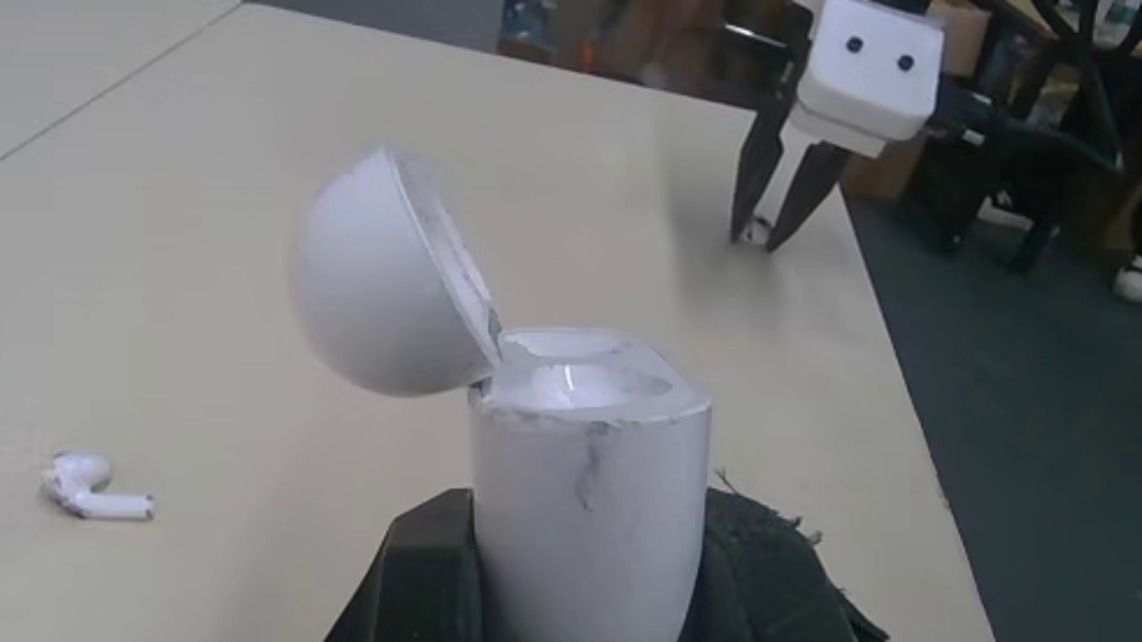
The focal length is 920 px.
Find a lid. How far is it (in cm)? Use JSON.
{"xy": [394, 308], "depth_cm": 7.3}
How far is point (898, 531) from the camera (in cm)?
29.6
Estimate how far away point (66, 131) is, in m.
0.41
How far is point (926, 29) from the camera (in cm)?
33.8
